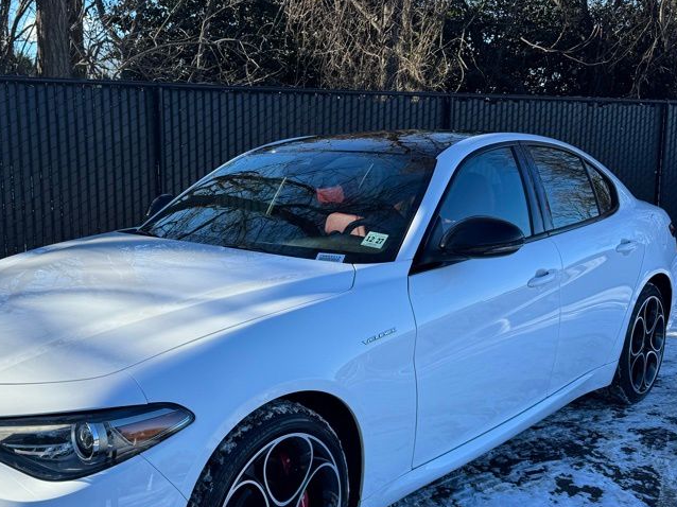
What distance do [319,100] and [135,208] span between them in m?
2.69

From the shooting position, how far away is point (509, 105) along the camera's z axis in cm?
1063

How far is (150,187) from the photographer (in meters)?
7.98

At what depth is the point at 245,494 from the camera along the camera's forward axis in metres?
2.19

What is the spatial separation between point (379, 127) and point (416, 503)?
678 cm

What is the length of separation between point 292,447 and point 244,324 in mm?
420

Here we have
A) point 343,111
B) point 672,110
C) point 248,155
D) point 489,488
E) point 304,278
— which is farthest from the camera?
point 672,110

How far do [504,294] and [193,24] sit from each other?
11.8 metres

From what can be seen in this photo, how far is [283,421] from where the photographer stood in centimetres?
224

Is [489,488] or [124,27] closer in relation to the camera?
[489,488]

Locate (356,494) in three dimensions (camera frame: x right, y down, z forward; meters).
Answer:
(0.06, 0.84, 2.61)

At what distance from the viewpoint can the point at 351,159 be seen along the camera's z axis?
3.64 m

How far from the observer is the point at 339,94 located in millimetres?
9289

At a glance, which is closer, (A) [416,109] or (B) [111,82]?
(B) [111,82]

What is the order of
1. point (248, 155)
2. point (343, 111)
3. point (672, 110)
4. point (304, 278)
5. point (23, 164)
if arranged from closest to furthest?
point (304, 278)
point (248, 155)
point (23, 164)
point (343, 111)
point (672, 110)

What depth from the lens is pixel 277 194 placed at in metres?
3.53

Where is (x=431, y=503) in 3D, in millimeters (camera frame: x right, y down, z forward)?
(396, 1076, 3256)

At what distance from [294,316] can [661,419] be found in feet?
9.55

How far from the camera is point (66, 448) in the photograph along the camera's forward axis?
74.5 inches

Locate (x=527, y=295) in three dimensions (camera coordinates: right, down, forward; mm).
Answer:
(819, 186, 3395)

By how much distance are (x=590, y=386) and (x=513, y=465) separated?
72 cm

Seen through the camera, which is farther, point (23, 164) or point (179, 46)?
point (179, 46)

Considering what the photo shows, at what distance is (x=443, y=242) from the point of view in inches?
119
